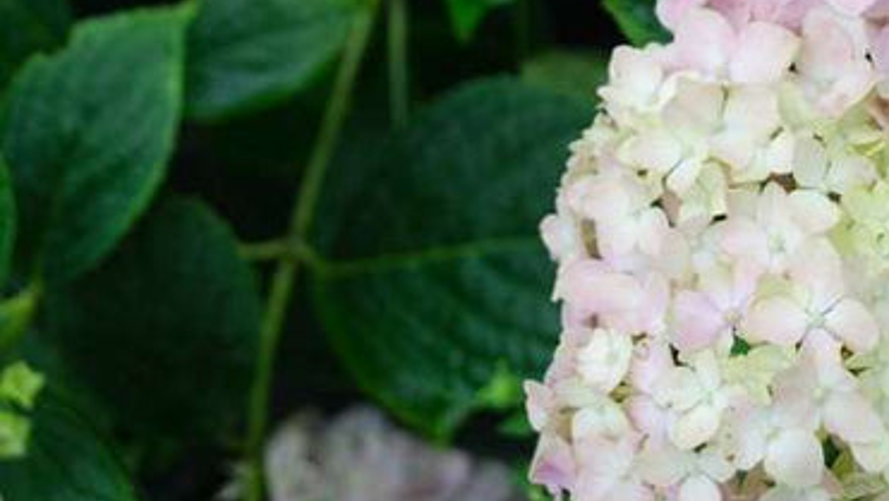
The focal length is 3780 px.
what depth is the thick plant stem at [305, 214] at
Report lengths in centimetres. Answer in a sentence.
Looking through the camera, the thick plant stem at [305, 214] is about 113.6 centimetres away.

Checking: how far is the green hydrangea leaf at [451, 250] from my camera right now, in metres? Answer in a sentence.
The camera is separated from the green hydrangea leaf at [451, 250] by 1.072 metres.

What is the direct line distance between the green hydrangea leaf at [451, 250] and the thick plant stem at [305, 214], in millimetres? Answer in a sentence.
A string stretched from the green hydrangea leaf at [451, 250] to the thick plant stem at [305, 214] would measure 80 millimetres.

